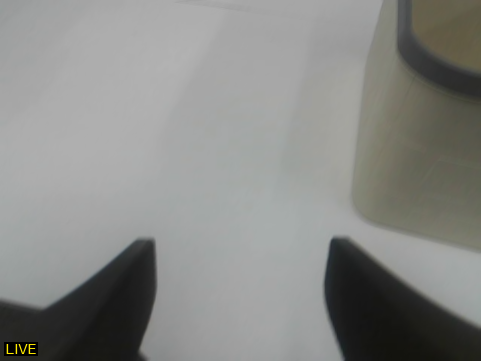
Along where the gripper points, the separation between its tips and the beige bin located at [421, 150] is 18.7 centimeters.
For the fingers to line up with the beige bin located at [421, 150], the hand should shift 15.0 centimeters right.
